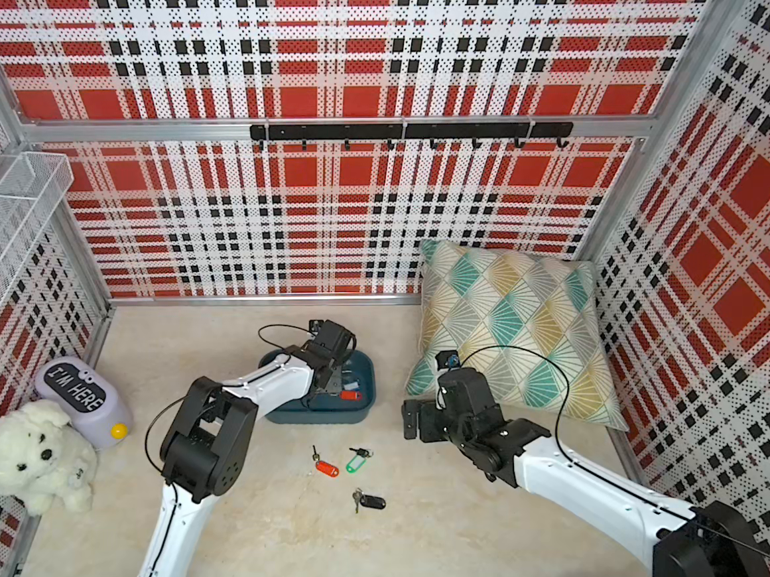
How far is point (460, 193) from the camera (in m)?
1.062
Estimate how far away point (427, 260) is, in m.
1.148
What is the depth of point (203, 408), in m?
0.609
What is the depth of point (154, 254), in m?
1.185
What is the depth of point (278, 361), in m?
0.751
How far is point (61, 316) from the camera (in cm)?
110.2
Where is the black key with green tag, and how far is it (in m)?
(356, 462), 0.957 m
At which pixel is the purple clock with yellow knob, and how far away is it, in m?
(89, 402), 0.922 m
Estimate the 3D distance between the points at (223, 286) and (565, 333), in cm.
81.2
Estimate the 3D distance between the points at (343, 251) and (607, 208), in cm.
58.6
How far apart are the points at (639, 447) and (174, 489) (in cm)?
93.5
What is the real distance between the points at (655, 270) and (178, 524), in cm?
98.1
